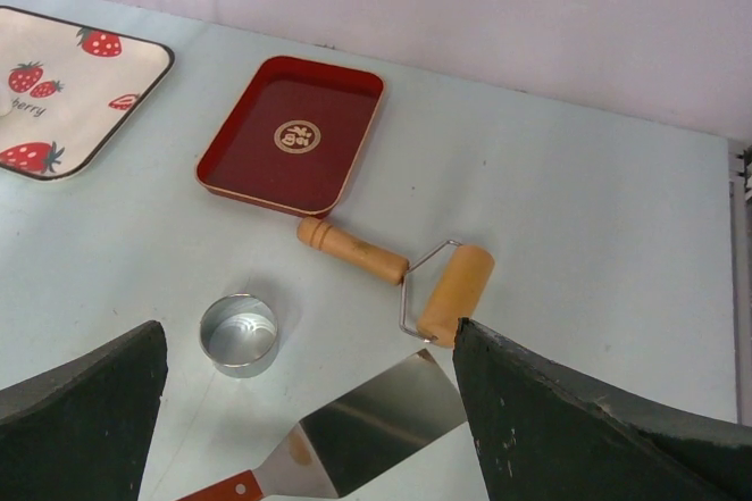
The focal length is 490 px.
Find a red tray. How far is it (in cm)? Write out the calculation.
Pixel: (277, 159)
Edge pixels: (233, 109), (356, 158)
Size in pixels = √((356 − 233)² + (158 − 109)²) = 132 px
Physical size ≈ 16.7 cm
Depth = focal length × physical size ÷ size in pixels = 490 × 16.7 ÷ 132 = 62.0 cm
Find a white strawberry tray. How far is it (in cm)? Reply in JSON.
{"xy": [81, 73], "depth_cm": 66.5}
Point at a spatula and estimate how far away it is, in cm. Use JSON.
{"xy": [354, 437], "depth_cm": 40.6}
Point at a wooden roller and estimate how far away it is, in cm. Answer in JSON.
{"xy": [452, 303], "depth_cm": 43.0}
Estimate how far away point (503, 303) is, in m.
0.464
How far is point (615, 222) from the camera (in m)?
0.507
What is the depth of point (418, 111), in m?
0.602
